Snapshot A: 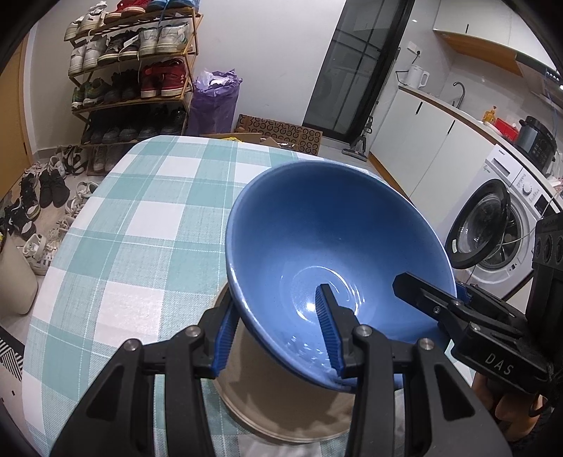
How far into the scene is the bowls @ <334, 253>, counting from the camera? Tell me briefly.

Approximately 195 millimeters.

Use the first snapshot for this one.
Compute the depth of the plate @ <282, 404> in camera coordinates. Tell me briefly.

146 millimeters, roughly.

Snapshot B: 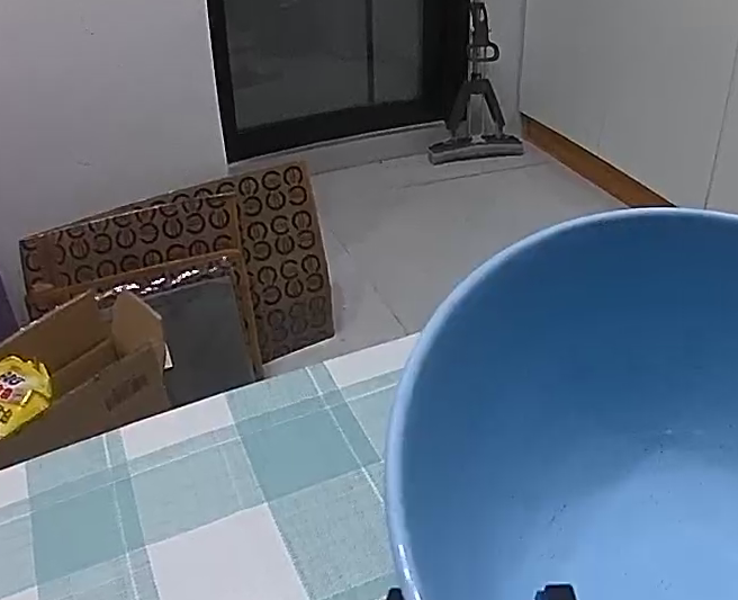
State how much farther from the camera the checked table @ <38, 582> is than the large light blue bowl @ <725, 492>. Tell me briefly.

My estimate is 159 millimeters.

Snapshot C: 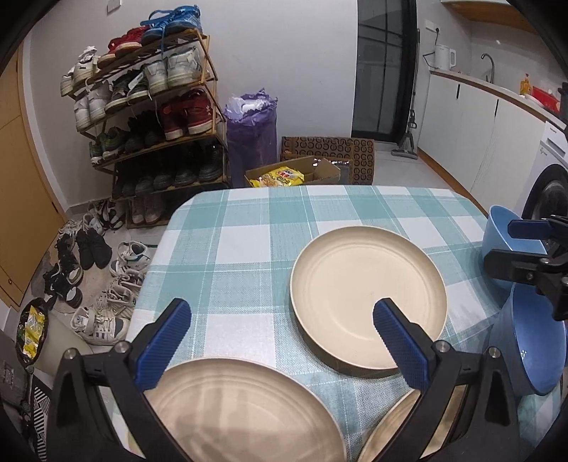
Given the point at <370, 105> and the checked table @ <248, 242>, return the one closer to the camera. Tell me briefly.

I'd say the checked table @ <248, 242>.

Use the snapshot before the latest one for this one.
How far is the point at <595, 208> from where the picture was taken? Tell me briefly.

Roughly 1655 millimeters.

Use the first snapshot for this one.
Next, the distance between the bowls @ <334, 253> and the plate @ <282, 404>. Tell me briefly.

Somewhere around 149 millimeters.

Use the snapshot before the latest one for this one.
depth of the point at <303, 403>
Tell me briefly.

Roughly 457 millimeters.

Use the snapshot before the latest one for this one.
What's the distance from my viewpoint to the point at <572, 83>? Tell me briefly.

The camera is 1738 millimeters from the point at <572, 83>.

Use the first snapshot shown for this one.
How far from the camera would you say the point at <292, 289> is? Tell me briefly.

I'd say 166 millimeters.

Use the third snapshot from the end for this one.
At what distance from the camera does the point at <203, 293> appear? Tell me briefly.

Depth: 222 millimeters.

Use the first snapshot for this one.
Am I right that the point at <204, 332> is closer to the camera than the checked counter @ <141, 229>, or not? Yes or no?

Yes

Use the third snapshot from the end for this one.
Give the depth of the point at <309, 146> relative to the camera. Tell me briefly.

The point at <309, 146> sits about 1187 millimeters away.

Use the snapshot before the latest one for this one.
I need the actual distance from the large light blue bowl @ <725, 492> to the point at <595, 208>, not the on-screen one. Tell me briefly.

They're about 1560 millimeters apart.

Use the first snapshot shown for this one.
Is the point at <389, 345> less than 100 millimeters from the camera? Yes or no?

Yes

